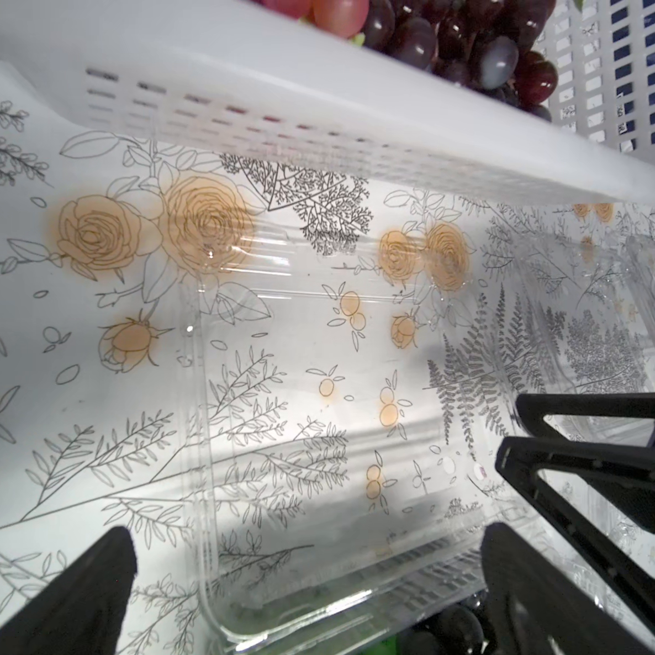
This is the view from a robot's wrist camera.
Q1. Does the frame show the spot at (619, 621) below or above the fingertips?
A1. Below.

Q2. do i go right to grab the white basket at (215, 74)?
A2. No.

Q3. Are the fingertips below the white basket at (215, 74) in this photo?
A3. Yes.

